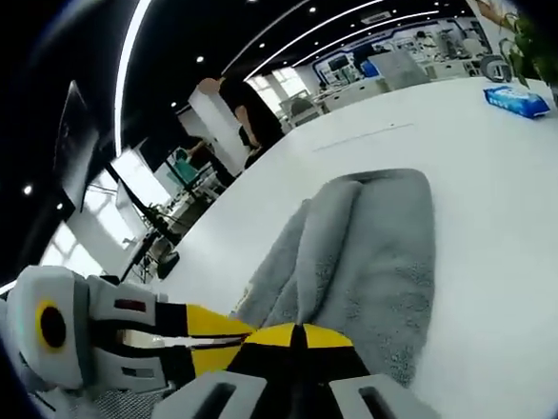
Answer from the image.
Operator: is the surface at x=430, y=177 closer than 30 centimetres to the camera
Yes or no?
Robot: yes
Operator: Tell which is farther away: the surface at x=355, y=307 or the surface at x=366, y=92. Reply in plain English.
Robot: The surface at x=366, y=92 is the more distant one.
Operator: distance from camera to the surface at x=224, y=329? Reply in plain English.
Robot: 10.4 centimetres, roughly.
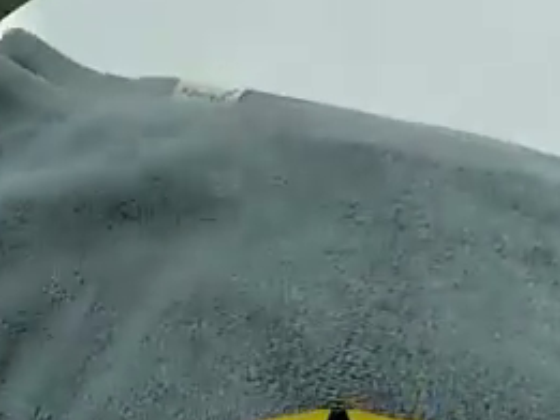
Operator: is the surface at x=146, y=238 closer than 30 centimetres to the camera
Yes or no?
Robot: yes
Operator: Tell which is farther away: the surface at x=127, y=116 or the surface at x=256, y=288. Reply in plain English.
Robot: The surface at x=127, y=116 is the more distant one.
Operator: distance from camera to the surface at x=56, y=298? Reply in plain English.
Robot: 15.0 centimetres, roughly.
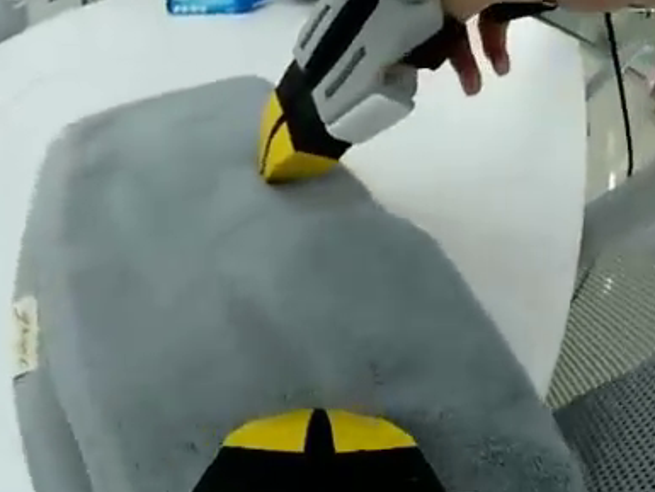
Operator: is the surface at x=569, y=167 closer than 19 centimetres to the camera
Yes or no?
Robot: no
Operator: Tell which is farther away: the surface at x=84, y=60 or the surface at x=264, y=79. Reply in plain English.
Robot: The surface at x=84, y=60 is the more distant one.
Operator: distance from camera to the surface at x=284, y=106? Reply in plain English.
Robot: 16.8 centimetres, roughly.
